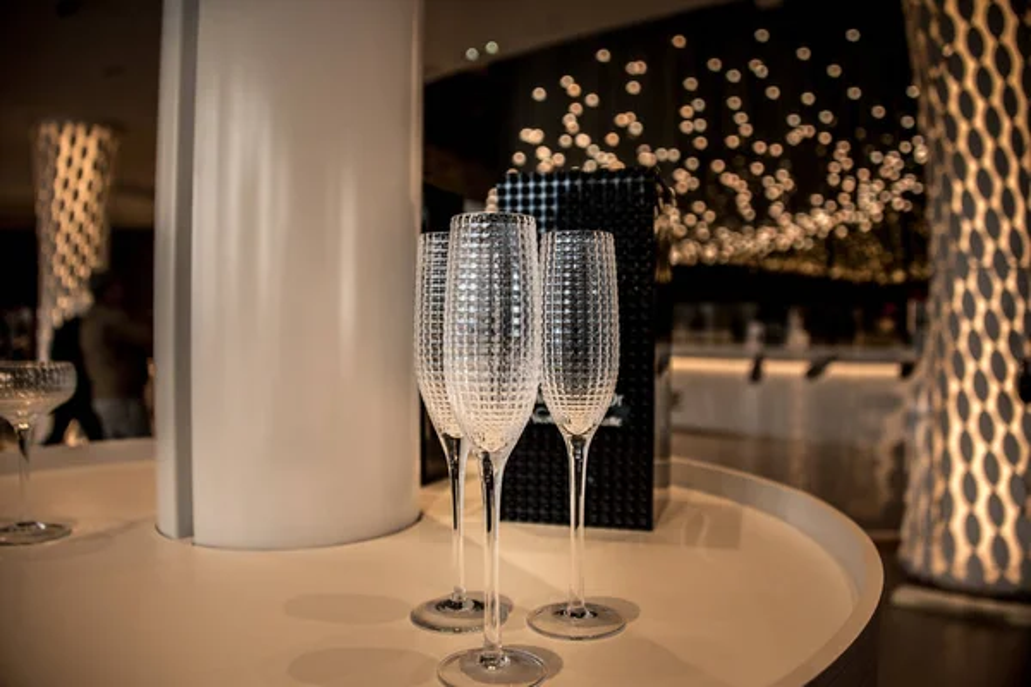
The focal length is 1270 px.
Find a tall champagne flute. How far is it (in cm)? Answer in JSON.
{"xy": [579, 397], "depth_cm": 74.8}
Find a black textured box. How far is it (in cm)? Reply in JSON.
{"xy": [640, 361], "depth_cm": 96.6}
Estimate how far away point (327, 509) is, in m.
0.91
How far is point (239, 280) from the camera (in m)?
0.89
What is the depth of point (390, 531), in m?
0.95
